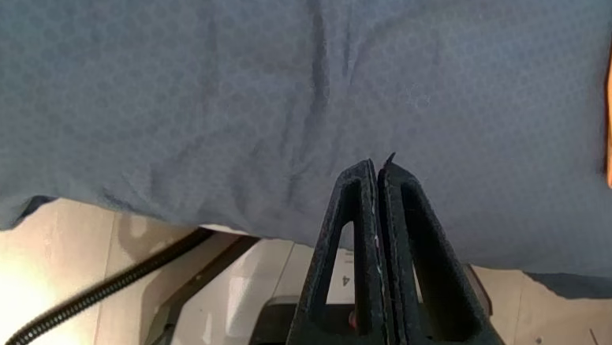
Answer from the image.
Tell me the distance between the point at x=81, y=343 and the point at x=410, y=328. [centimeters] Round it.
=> Estimated: 85 centimeters.
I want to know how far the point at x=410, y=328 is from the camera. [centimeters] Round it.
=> 8 centimeters, roughly.
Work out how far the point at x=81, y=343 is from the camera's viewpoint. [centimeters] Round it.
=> It's 80 centimeters away.
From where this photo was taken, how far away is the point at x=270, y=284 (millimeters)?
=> Somewhere near 625 millimeters.
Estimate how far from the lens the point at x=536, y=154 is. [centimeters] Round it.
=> It's 32 centimeters away.
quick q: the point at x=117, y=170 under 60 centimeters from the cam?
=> yes
